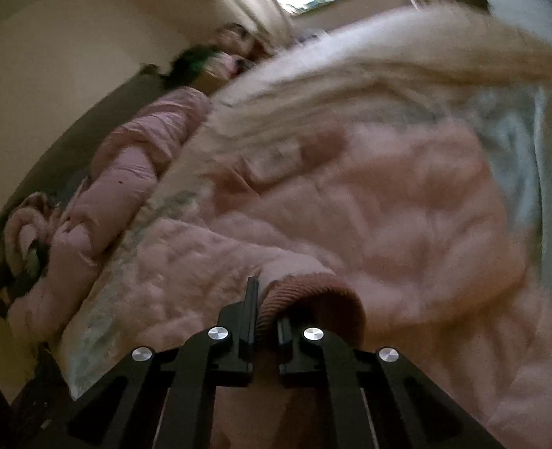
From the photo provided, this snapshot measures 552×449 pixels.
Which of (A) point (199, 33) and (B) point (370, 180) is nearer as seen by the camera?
(B) point (370, 180)

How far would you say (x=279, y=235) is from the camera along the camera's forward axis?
9.98 inches

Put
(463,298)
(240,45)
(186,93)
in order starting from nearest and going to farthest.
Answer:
(463,298) → (186,93) → (240,45)

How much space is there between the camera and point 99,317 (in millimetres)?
497

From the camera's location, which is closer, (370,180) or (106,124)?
(370,180)

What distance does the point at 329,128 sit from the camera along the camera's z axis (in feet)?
1.10

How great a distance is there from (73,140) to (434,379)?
1794mm

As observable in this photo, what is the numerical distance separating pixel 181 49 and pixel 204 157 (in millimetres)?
2299

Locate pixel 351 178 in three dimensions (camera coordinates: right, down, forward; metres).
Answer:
(0.080, -0.048, 0.245)

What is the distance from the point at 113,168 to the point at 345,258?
0.89 m

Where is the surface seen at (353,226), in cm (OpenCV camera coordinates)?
(7.1, 0.2, 21.7)

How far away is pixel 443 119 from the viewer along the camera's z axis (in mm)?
266

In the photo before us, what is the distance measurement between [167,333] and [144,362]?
0.14 metres

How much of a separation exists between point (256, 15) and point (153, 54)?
1.07 m

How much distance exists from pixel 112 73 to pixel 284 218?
7.326ft

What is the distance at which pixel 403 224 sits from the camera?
0.619ft

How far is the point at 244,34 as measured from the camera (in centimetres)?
175.7

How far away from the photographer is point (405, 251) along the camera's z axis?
17.5 cm

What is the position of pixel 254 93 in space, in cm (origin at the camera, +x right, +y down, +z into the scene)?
(-8.3, -54.5, 91.0)

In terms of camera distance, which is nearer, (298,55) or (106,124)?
(298,55)

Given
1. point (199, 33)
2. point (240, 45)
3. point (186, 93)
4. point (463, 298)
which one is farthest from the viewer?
point (199, 33)

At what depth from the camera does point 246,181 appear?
1.271ft

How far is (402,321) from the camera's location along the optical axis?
0.491 ft
